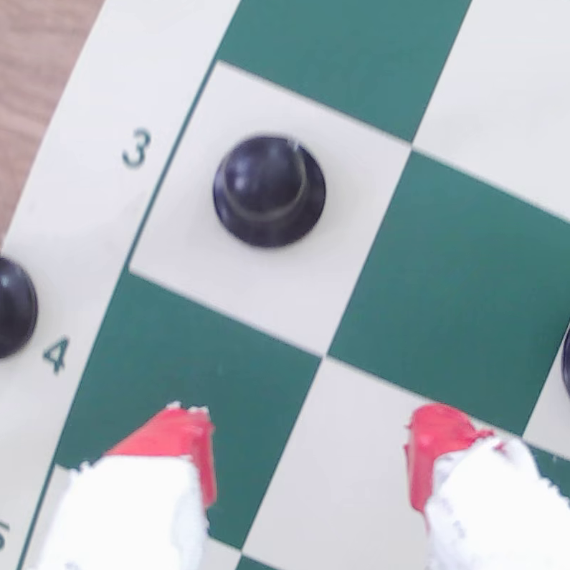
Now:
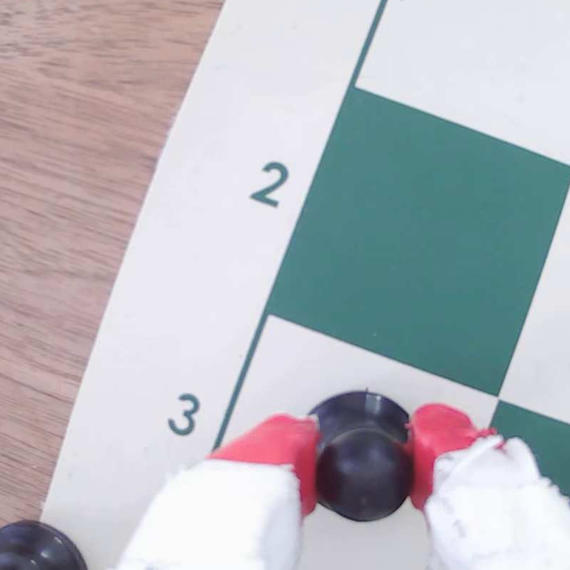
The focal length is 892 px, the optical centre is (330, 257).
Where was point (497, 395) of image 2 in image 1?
[410, 143]
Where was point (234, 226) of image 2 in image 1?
out of view
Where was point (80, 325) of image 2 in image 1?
[55, 72]
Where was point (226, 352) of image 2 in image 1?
[178, 94]
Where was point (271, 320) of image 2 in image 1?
[219, 65]
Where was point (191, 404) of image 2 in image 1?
[144, 138]
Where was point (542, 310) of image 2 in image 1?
[454, 73]
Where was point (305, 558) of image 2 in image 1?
[234, 282]
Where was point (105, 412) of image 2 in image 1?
[69, 146]
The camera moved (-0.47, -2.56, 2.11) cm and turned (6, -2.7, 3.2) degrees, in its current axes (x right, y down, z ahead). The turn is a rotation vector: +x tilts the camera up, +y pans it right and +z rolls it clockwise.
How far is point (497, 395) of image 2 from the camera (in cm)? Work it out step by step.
Match in image 1: (410, 143)
Lens distortion: small
With the camera's turn undone = (410, 143) rotated by (-6, 2.7, -3.2) degrees = (448, 231)
Parallax in y = 231 - 395 = -164 px
Pixels from centre = 231 - 257 = -26 px
Depth = (focal length × move down - pixels from centre × move ahead) / parallax = (892 × (-2.56) - (-26) × 2.11) / (-164) = (-2283.52 - (-54.86)) / (-164) = -2228.66 / (-164) = 13.6 cm
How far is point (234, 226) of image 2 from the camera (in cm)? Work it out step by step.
Match in image 1: out of view, so can't triangulate
Estimated depth ≈ 13.4 cm
